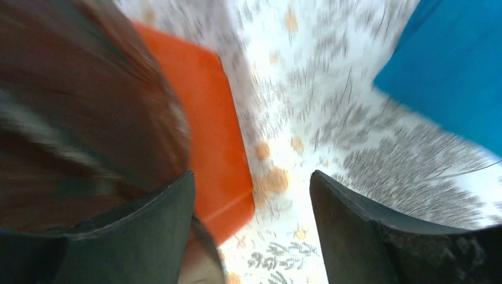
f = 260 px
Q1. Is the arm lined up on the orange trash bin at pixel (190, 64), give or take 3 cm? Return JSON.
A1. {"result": false}

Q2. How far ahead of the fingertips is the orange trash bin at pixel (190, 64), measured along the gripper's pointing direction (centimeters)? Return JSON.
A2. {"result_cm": 14.5}

